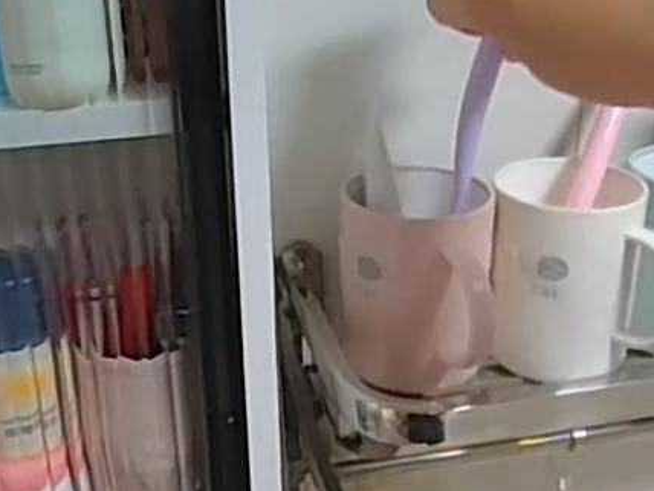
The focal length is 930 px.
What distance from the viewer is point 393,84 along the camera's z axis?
502 millimetres

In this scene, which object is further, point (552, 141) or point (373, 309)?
point (552, 141)

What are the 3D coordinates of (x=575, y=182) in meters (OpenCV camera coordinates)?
(0.136, -0.034, 0.516)

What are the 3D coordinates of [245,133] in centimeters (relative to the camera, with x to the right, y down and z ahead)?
(-3.4, -4.6, 38.3)

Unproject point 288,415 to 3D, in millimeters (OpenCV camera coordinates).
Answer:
(-24, 103, 565)

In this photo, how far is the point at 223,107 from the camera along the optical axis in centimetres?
37.9

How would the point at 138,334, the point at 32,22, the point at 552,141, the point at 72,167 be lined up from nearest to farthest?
the point at 32,22
the point at 138,334
the point at 72,167
the point at 552,141

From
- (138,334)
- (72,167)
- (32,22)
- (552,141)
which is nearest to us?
(32,22)

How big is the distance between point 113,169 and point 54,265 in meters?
0.06

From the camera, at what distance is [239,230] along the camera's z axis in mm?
397

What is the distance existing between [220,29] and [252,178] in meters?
0.06

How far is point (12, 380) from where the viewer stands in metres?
0.41

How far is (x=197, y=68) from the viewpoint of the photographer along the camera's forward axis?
0.38m

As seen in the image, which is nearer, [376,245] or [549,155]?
[376,245]

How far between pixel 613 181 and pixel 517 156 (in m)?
0.06

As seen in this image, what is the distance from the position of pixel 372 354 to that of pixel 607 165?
0.543 ft

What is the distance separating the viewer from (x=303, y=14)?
487 mm

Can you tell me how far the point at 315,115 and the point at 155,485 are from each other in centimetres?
20.8

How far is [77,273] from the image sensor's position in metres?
0.48

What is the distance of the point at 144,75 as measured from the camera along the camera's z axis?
14.98 inches

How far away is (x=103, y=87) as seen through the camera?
36.8 cm

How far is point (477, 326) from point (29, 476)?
22.0 cm
